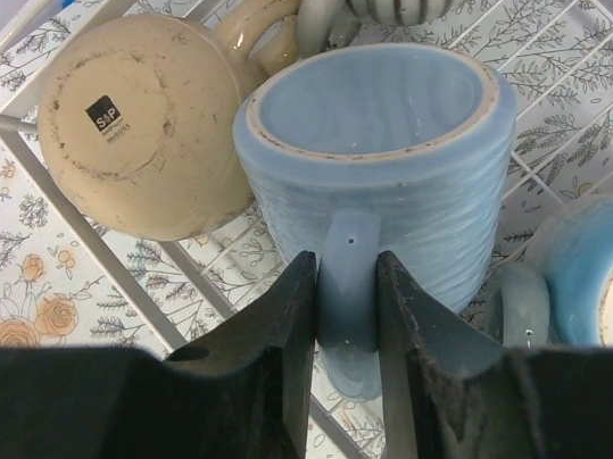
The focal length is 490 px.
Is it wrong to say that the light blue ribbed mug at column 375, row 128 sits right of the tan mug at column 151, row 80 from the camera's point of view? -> no
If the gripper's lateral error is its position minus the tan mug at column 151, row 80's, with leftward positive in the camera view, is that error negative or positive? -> negative
